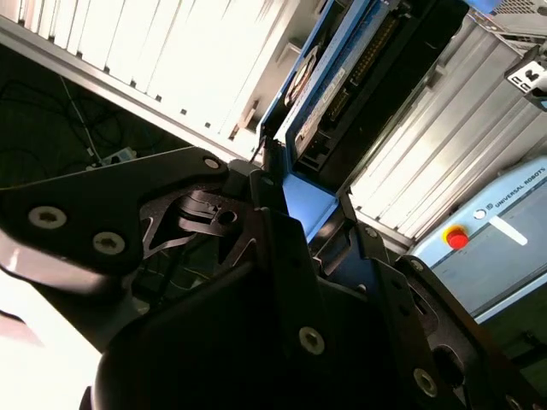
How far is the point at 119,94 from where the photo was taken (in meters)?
0.489

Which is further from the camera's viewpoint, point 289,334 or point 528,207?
point 528,207

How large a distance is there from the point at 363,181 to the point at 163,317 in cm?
50.7

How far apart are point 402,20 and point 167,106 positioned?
43.8 cm

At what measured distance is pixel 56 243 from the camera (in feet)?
0.207

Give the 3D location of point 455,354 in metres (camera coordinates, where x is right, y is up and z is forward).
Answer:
(0.054, -0.045, 0.099)

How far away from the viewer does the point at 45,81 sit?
1.294 meters

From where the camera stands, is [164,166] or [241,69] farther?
[241,69]

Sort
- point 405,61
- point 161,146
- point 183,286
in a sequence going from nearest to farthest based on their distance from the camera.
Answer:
point 405,61 → point 161,146 → point 183,286

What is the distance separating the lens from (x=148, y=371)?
0.178 feet

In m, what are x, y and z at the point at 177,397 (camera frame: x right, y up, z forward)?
(-0.015, -0.031, 0.053)

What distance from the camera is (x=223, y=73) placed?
46.8 centimetres

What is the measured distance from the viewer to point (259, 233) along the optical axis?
0.093 m

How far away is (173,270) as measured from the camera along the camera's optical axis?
164.8 centimetres

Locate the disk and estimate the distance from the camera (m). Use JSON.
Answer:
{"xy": [364, 80], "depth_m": 0.119}

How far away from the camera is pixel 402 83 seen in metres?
0.117

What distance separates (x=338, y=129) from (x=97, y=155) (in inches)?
59.70

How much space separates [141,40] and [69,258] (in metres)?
0.473
